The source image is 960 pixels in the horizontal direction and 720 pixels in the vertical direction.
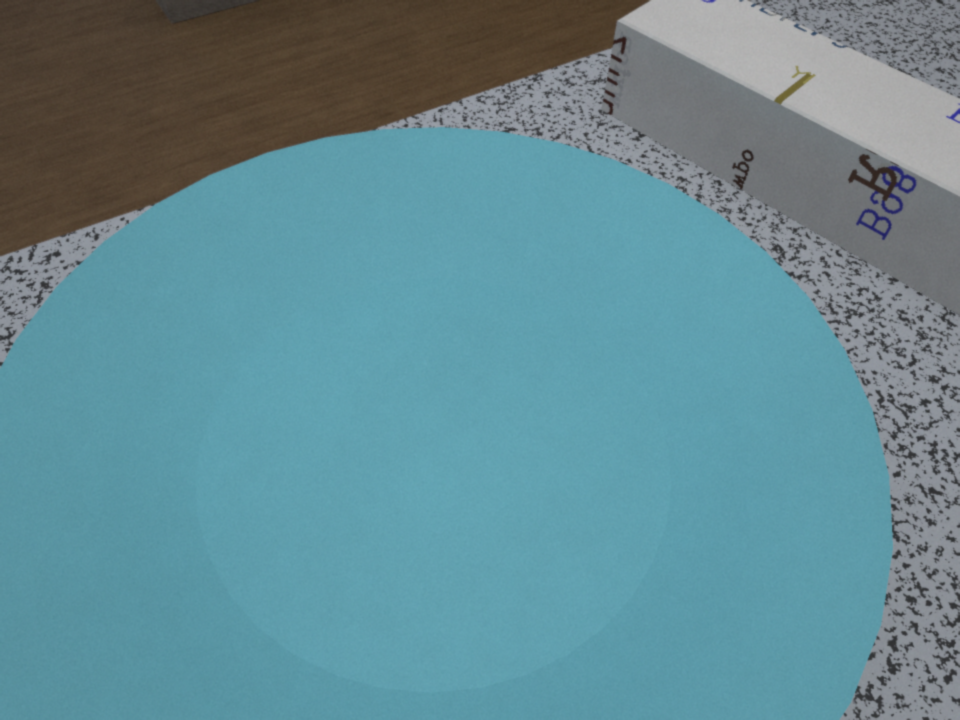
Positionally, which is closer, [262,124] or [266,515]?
[266,515]

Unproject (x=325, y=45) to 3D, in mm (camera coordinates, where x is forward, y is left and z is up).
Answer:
(1558, 290, 590)

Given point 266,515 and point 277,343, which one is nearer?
point 266,515

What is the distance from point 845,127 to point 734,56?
0.140ft

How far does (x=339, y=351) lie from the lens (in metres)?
0.22

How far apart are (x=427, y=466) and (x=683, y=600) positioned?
0.217 feet

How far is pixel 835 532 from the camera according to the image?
177 mm

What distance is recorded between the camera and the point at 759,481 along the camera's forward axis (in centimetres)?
19.3

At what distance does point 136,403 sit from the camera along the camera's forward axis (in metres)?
0.20

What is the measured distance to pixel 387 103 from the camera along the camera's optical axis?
4.779 feet

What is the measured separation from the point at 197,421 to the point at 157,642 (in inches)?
2.25

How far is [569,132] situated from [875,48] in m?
0.14

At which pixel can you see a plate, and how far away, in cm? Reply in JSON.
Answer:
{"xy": [435, 454], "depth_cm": 20.4}

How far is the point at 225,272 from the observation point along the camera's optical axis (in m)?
0.23

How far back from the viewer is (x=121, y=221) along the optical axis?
0.26 meters

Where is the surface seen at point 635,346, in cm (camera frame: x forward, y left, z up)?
(22.4, -4.2, 0.4)

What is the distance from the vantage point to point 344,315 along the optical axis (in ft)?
0.75

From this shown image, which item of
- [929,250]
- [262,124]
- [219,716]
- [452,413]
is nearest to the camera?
[219,716]
